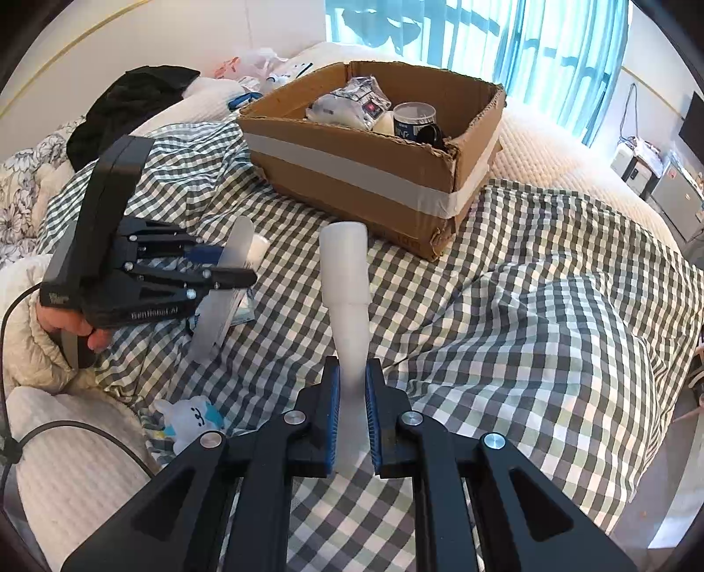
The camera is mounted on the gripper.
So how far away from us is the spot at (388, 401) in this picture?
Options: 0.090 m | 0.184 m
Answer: 0.090 m
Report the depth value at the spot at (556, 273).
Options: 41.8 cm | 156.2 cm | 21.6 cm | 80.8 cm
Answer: 21.6 cm
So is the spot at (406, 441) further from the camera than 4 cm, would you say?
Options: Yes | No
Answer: Yes
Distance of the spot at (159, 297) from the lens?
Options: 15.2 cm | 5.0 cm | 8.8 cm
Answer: 15.2 cm
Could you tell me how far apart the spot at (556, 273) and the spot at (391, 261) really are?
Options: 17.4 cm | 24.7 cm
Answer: 17.4 cm
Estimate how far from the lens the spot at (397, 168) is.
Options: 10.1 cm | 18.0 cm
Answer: 18.0 cm
